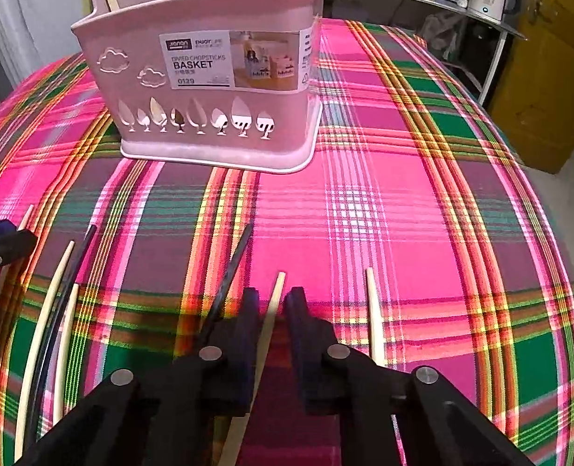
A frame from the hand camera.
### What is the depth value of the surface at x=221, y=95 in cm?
about 13.7 centimeters

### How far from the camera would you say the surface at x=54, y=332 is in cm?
about 11.1 centimeters

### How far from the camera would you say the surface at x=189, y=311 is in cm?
about 12.4 centimeters

